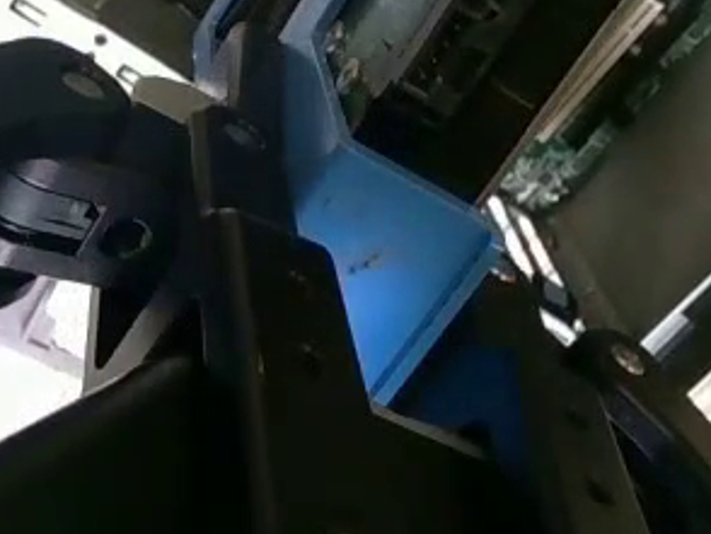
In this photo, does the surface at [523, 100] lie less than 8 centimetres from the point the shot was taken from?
no
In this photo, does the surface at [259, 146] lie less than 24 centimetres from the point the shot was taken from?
yes
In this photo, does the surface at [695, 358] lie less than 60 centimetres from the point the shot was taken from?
yes
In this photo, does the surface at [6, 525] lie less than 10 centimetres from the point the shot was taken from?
yes
